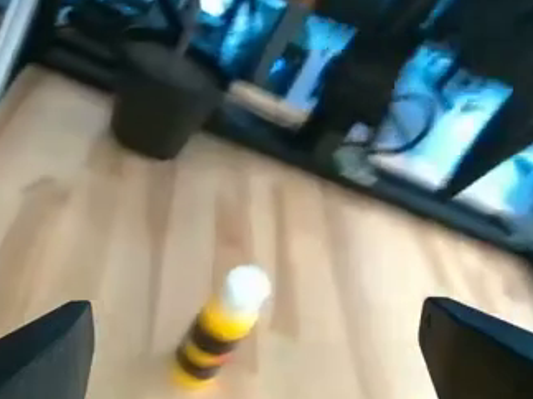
Question: Which way, and how far, should the hand shift sideways to be centered on the yellow paint bottle at <228, 317>? (Unit: centimetres) Reply in plain English.
Answer: It's 0.7 cm left.

Question: How distant is the white cap at <246, 287> from the gripper fingertips? (Unit: centimetres) Reply in plain English.
Answer: Close to 21.9 cm.

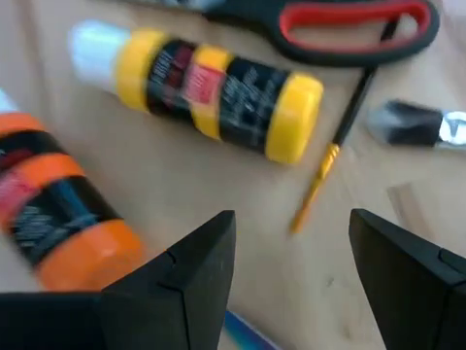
Question: Which way, and how far, should the hand shift sideways to be centered on the yellow paint bottle at <249, 102>? (Unit: centimetres) Reply in plain English.
Answer: It's 1.8 cm left.

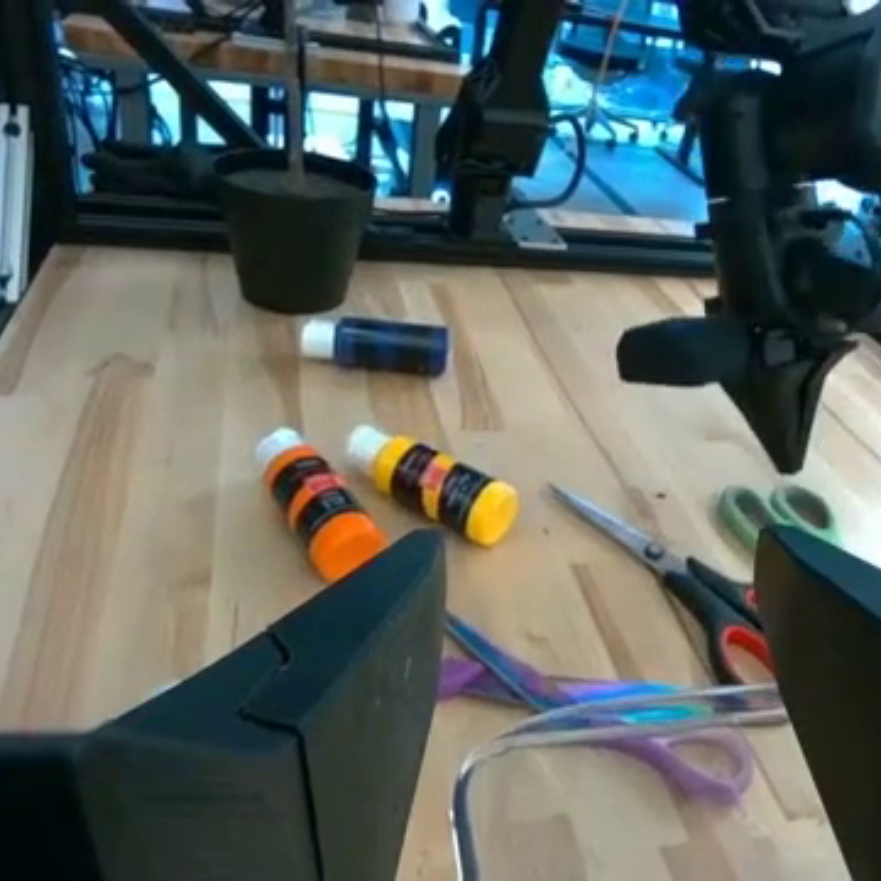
Question: Which way, and how far, should the hand shift sideways to be centered on the yellow paint bottle at <446, 490>? (Unit: centimetres) Reply in plain English.
Answer: It's 6.3 cm left.

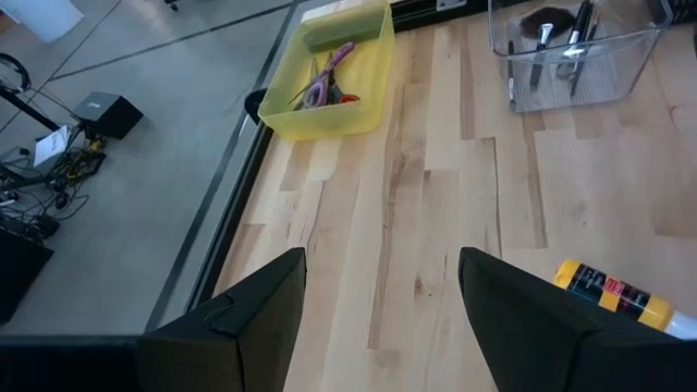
Question: Which way, and how far, should the hand shift sideways to be centered on the white cap at <681, 328>? (Unit: centimetres) Reply in plain English.
Answer: It's 23.2 cm right.

